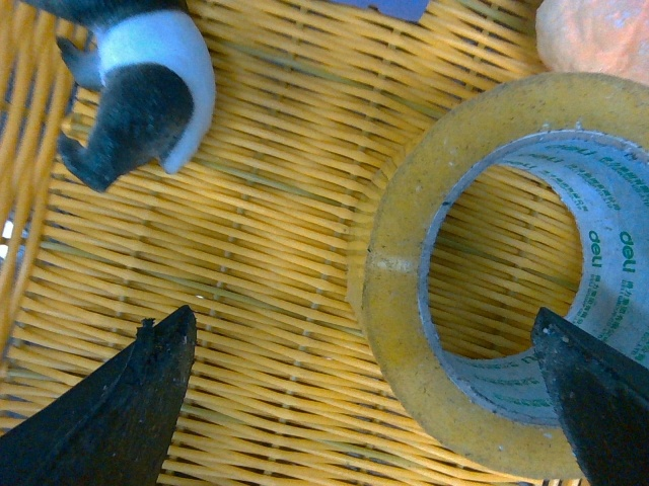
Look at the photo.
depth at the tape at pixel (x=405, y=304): 106 millimetres
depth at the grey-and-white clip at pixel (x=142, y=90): 108 millimetres
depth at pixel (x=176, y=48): 116 millimetres
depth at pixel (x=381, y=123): 156 millimetres
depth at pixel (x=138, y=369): 75 millimetres
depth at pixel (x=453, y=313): 160 millimetres
